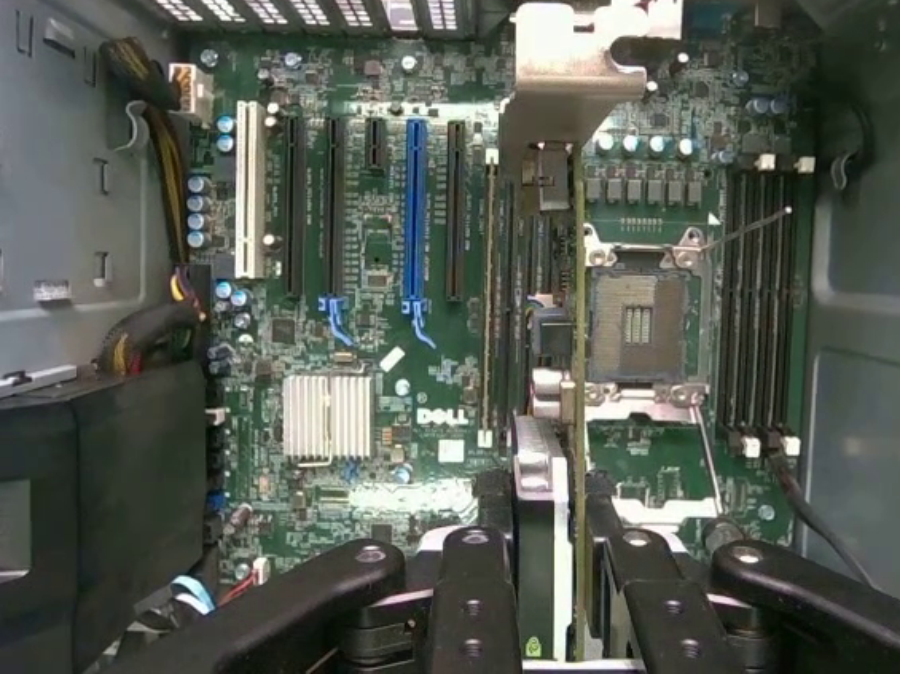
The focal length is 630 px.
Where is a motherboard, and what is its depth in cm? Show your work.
Pixel: (387, 314)
Edge pixels: (214, 310), (804, 282)
Size in the image = sqrt((804 - 214)^2 + (310 - 282)^2) = 591 px
Physical size ≈ 30.5 cm
Distance from the camera = focal length * physical size / size in the image = 630 * 30.5 / 591 = 32.5 cm
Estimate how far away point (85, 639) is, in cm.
21.8
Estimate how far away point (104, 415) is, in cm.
22.2
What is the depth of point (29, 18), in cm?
21.5
